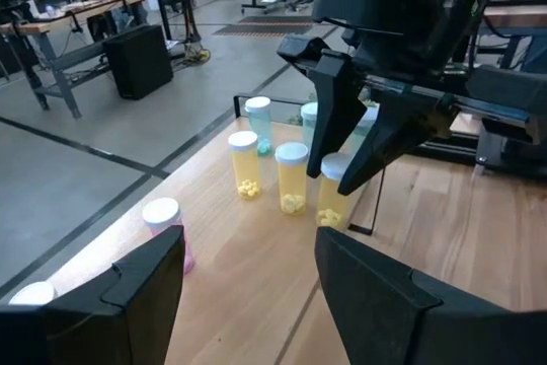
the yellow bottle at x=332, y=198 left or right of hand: right
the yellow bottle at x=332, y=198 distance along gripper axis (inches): 6
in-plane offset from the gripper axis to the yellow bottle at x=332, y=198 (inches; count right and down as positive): [3, 2]
